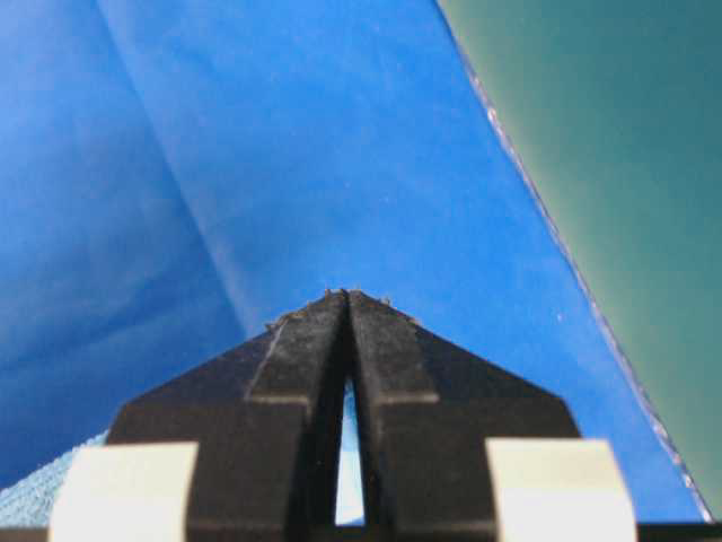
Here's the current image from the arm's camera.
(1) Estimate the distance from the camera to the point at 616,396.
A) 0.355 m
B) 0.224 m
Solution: A
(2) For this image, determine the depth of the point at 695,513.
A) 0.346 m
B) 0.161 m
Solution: A
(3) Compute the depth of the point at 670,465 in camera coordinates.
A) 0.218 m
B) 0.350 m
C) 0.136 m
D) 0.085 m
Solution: B
